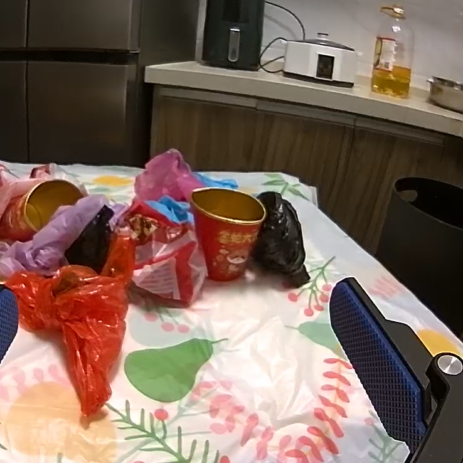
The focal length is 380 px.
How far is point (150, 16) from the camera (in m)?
1.08
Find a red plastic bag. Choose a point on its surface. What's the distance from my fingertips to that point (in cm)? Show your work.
Where the fingertips would meet: at (174, 281), depth ≈ 13.1 cm
Red plastic bag: at (170, 267), depth ≈ 33.7 cm
Ahead = object depth - fingertip depth = 33.7 - 13.1 = 20.6 cm
Right of the fingertips ≈ -0.4 cm
Down from the fingertips ≈ 4.2 cm
Straight-line distance = √(ahead² + right² + down²) = √(20.6² + (-0.4)² + 4.2²) = 21.0 cm
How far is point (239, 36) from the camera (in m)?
1.29
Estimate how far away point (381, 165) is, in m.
1.01
